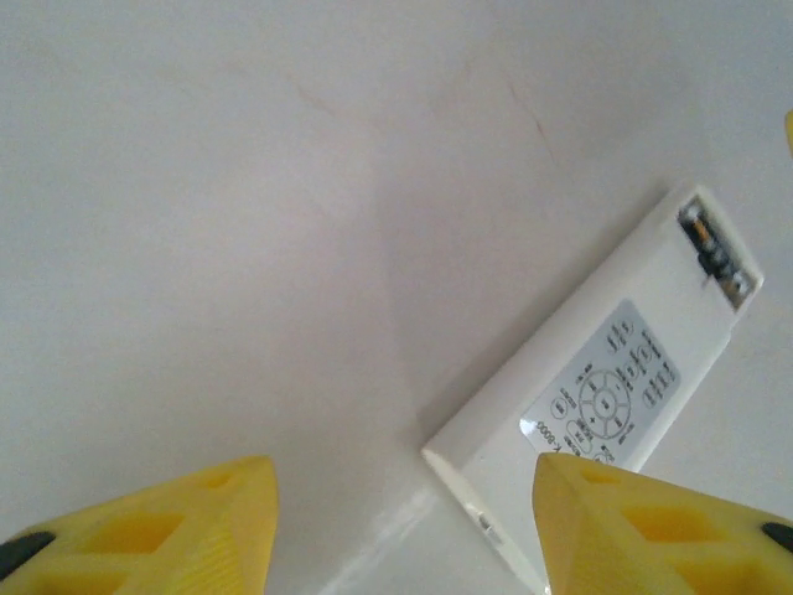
Prompt: How far apart sideways are the gripper tips and the remote at <595, 409>, and in what direction in centimetres?
Response: right by 6 cm

Prompt: Would moving the gripper 9 cm in its pointing direction leave it still before the remote at <595, 409>? (yes/no)
Response: no

